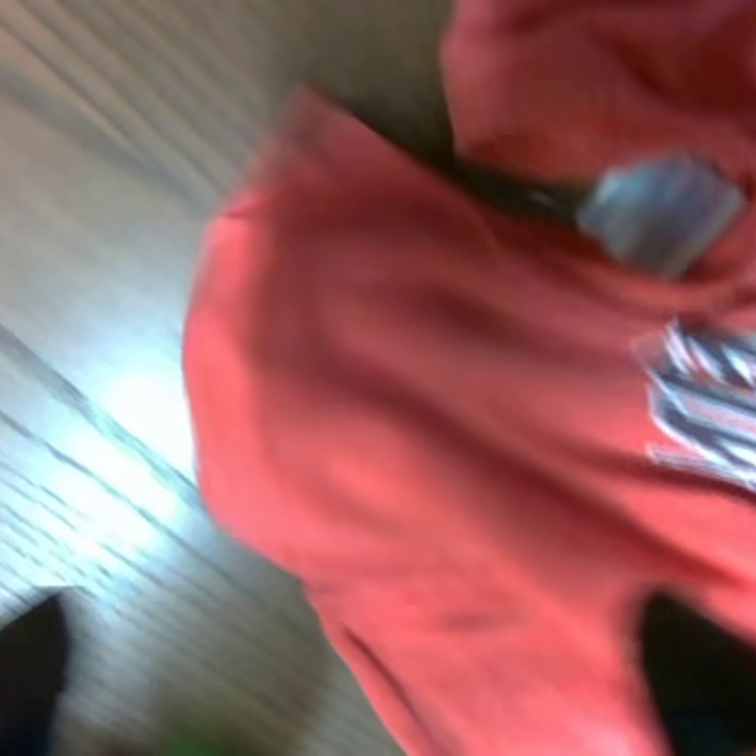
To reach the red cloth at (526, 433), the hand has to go right.
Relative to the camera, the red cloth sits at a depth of 0.210 metres.
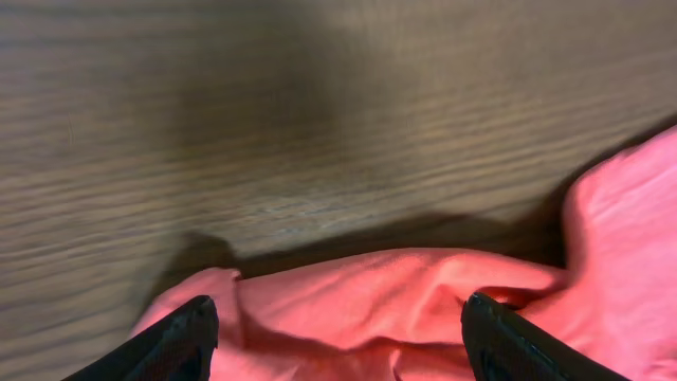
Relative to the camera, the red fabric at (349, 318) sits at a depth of 0.172 metres.
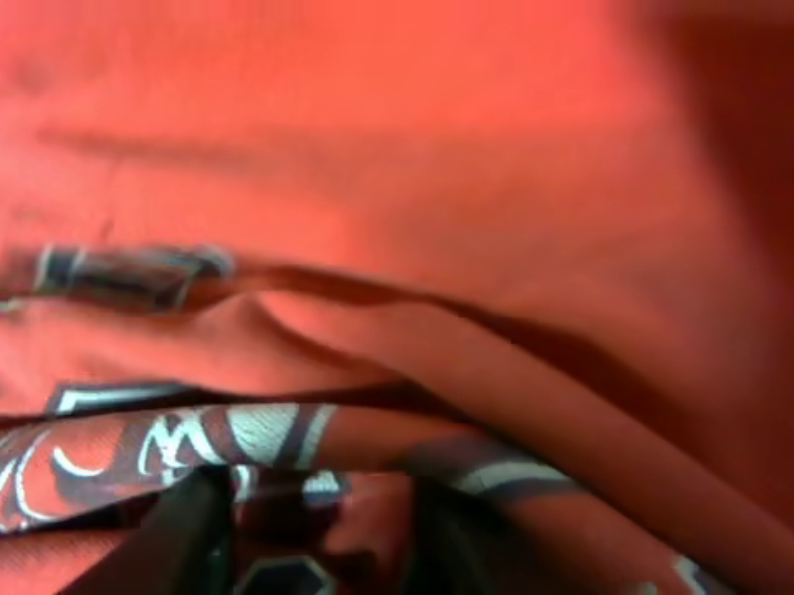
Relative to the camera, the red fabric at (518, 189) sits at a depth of 0.099 metres.
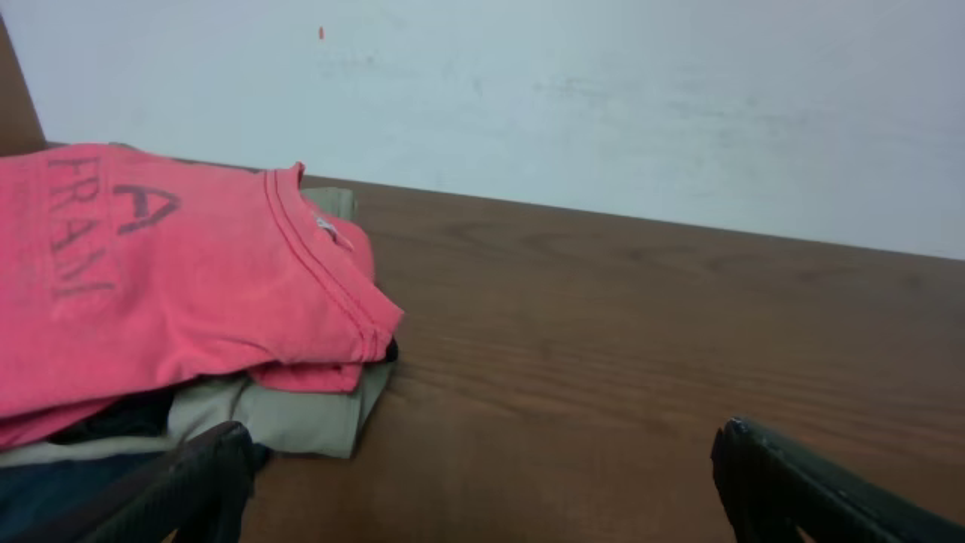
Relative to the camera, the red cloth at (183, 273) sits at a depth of 0.240 metres.
